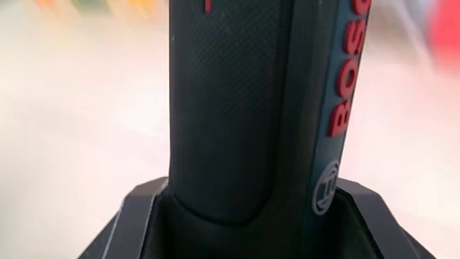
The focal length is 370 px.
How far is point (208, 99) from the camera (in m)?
0.063
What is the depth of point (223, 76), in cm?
6.0
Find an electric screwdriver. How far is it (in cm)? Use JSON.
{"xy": [269, 16], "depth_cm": 5.5}
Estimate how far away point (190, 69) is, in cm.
6.4
